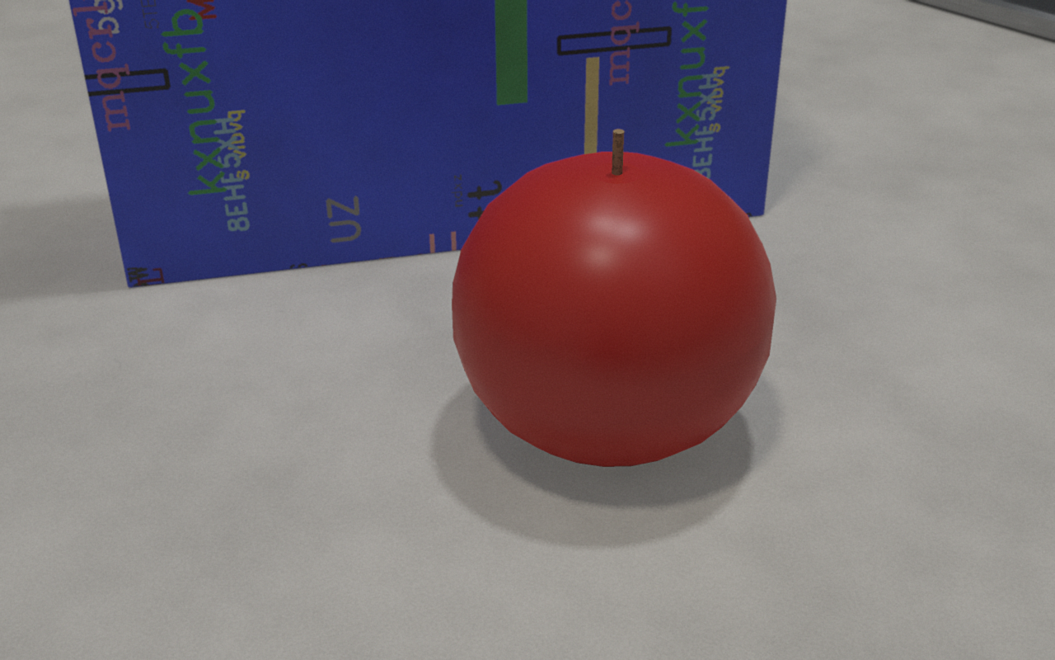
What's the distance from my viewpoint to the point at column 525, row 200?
0.28 metres

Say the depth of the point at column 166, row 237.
0.38 metres

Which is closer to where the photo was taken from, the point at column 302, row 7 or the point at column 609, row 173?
The point at column 609, row 173

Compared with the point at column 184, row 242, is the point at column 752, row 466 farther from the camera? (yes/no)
No

